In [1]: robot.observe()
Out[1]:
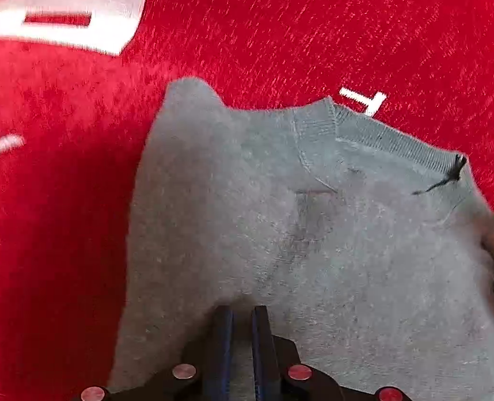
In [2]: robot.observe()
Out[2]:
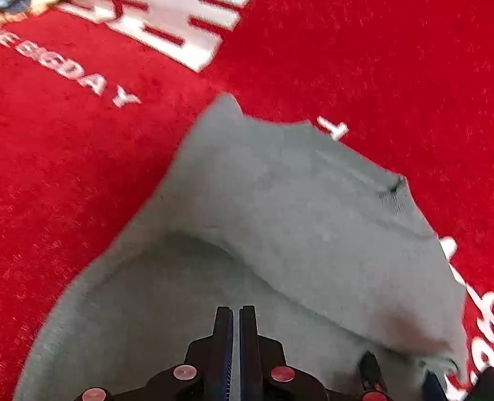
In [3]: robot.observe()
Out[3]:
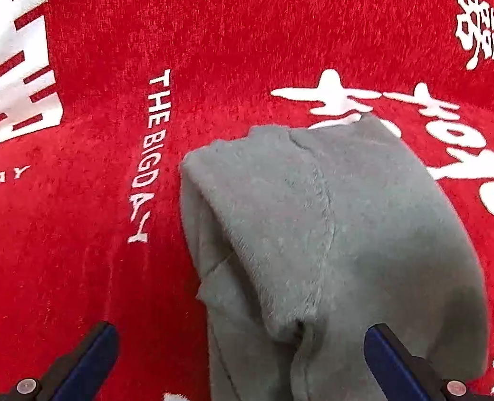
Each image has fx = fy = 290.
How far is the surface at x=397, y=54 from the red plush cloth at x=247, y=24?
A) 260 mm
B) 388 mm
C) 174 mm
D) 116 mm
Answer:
A)
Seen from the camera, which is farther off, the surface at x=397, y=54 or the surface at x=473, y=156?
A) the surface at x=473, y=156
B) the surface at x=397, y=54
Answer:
B)
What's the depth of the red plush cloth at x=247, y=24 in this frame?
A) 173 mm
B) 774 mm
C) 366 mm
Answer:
C)
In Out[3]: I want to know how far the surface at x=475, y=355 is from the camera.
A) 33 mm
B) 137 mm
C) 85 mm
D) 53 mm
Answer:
B)
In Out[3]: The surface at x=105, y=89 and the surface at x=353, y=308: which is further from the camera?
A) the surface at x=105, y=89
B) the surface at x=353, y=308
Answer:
A)
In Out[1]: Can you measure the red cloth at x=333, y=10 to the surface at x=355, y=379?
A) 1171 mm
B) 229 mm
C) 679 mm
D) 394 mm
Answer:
B)
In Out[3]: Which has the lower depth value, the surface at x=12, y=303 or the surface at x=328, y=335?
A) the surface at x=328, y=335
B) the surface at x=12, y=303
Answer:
A)
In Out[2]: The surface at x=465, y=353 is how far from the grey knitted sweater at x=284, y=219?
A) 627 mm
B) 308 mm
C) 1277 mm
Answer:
B)
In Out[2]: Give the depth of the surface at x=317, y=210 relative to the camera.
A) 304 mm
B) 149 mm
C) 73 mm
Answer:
A)
